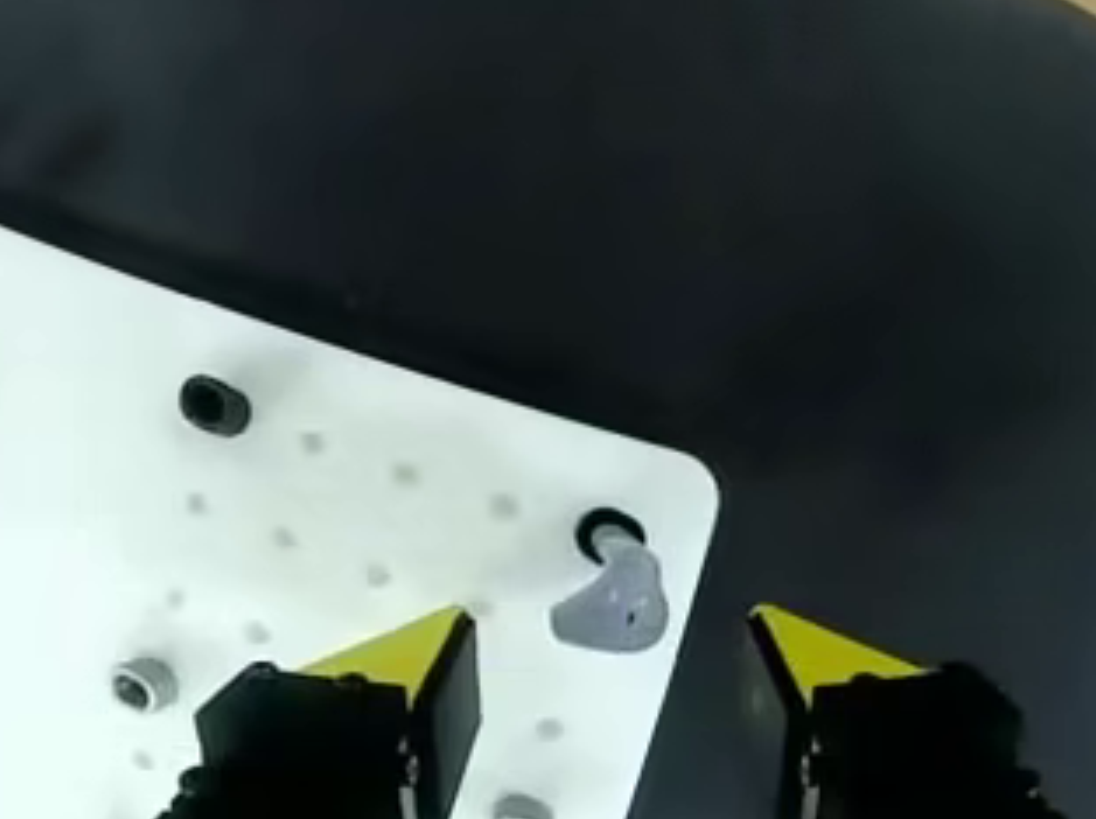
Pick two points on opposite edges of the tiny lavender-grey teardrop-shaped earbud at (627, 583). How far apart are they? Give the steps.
Physical size ≈ 1.8 cm
Endpoints: (593, 649), (647, 546)
Apparent size = sqrt((647 - 593)^2 + (649 - 546)^2) = 116 px
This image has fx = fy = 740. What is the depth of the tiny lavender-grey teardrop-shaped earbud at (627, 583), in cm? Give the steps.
Distance from the camera = focal length * physical size / apparent size = 740 * 1.8 / 116 = 11.5 cm
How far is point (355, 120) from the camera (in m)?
0.16
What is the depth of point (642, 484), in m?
0.14
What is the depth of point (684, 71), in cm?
17.3
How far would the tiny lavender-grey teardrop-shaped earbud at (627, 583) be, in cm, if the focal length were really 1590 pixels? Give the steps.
Distance from the camera = focal length * physical size / apparent size = 1590 * 1.8 / 116 = 24.7 cm
